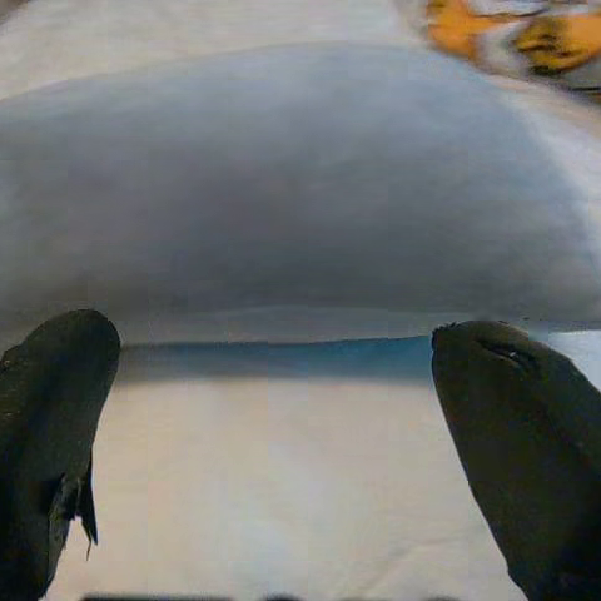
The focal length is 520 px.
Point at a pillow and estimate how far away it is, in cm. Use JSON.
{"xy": [307, 193], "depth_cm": 25.3}
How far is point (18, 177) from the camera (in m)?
0.292
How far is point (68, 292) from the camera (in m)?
0.287
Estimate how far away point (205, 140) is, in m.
0.271
